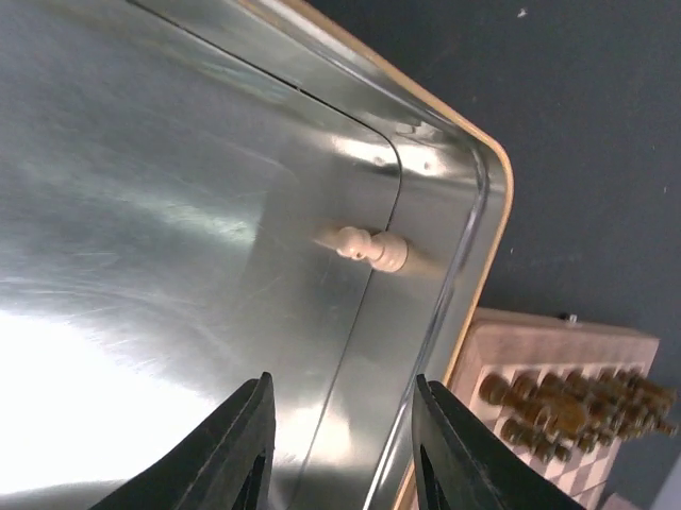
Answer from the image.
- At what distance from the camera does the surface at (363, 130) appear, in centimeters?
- Around 15.8 cm.
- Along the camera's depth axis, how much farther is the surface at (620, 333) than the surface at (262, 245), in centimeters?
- Around 18.0 cm.
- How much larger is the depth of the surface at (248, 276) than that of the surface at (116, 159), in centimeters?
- Around 3.3 cm.
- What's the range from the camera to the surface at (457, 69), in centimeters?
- Around 18.2 cm.
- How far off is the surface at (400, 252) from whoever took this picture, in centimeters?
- Around 16.6 cm.
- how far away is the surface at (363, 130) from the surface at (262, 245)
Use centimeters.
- Around 5.8 cm.
